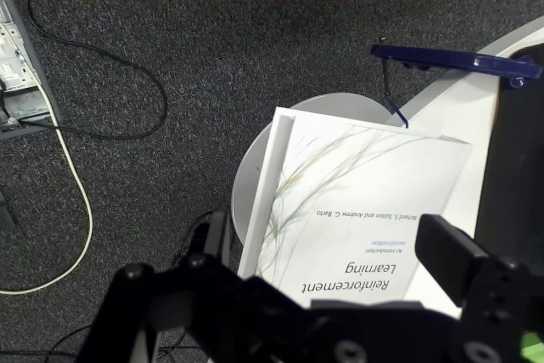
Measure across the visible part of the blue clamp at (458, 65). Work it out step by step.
Physical span ≈ 16.9 cm
Endpoints: (370, 53), (539, 76)
Apparent span = √((539 − 370)² + (76 − 53)²) = 171 px
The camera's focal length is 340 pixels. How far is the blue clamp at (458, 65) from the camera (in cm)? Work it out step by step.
Distance from the camera = focal length × physical span / apparent span = 340 × 16.9 / 171 = 33.6 cm
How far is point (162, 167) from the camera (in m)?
1.022
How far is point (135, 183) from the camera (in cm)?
101.3
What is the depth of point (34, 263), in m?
1.009
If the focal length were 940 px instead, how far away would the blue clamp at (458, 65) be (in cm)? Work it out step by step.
Distance from the camera = focal length × physical span / apparent span = 940 × 16.9 / 171 = 92.9 cm
